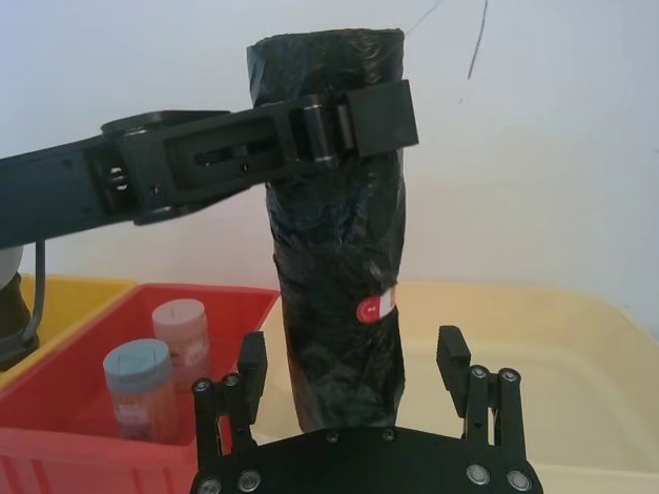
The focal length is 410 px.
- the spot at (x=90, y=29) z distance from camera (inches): 18.6
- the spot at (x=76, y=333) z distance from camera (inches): 15.5
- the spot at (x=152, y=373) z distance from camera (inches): 12.8
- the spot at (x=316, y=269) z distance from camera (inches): 5.6
